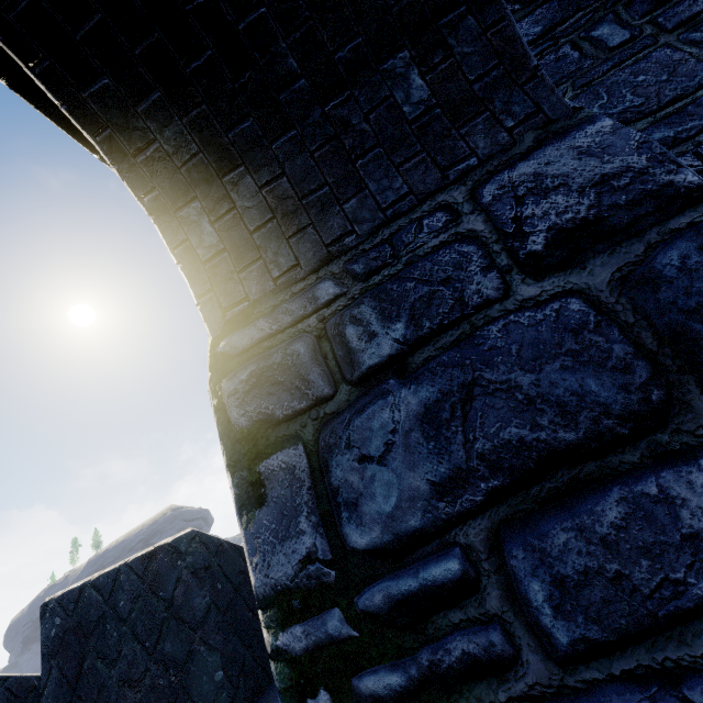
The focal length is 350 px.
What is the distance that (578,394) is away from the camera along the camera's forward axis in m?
1.26

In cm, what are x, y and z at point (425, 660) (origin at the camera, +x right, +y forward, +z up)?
(25, 118, -104)

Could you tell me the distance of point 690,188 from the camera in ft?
4.41

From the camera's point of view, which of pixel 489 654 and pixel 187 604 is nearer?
pixel 489 654

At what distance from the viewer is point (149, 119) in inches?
74.0

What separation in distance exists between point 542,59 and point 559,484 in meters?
4.47

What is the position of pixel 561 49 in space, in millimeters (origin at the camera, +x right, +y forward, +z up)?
(2167, 3621, 3106)

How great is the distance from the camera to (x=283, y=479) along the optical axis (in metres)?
1.55

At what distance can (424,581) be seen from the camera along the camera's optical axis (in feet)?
4.10

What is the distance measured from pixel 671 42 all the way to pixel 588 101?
0.84 metres

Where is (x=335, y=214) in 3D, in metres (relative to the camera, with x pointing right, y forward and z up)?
(-0.08, 1.86, 0.72)

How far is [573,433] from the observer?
123 cm

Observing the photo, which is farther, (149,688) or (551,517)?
(149,688)

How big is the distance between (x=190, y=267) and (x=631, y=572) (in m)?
2.36

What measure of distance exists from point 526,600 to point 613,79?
175 inches

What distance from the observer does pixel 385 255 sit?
1.71 m

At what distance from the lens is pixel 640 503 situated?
111 cm

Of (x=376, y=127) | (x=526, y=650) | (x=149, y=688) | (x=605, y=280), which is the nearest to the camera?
(x=526, y=650)

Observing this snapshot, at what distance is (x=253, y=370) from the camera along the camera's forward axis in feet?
5.83

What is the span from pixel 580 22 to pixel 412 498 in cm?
506

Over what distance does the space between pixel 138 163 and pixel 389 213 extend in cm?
143

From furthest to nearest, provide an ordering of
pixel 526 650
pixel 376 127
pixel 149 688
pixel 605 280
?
pixel 149 688 > pixel 376 127 > pixel 605 280 > pixel 526 650

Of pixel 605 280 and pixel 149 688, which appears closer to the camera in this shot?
pixel 605 280
